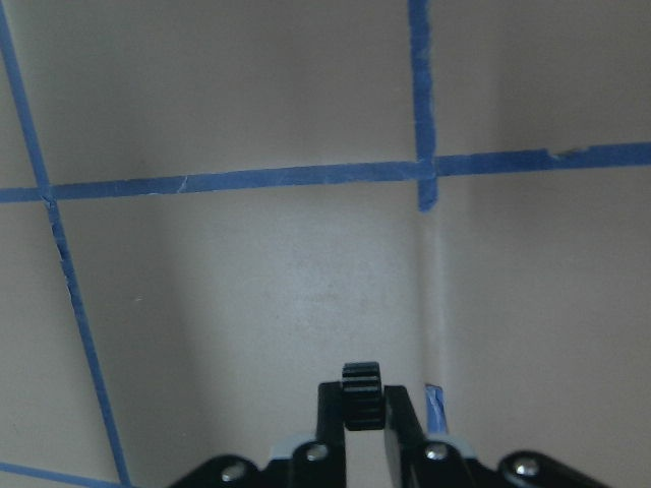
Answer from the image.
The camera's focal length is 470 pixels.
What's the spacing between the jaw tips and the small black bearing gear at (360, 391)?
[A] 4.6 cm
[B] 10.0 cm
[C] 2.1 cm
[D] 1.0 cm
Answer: [C] 2.1 cm
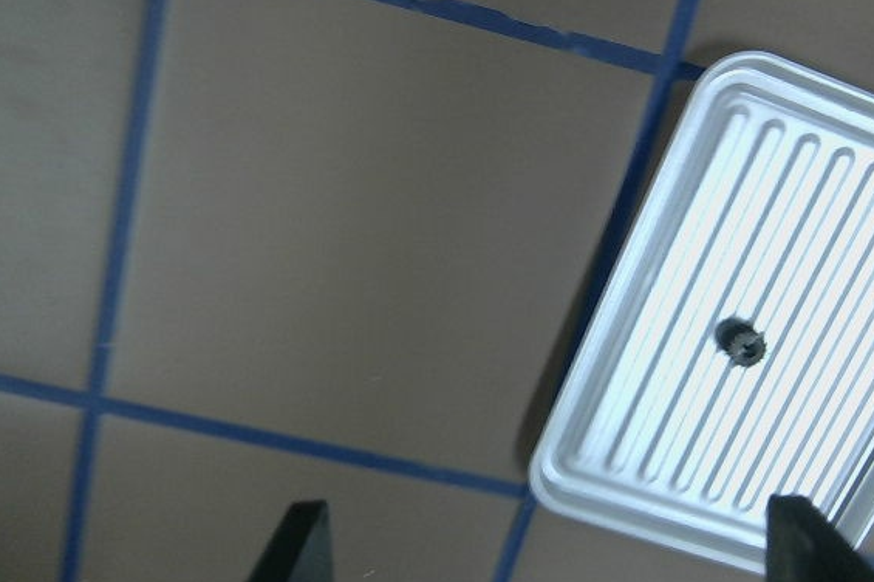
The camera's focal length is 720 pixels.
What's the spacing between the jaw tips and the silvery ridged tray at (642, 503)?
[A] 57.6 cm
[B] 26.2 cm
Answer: [B] 26.2 cm
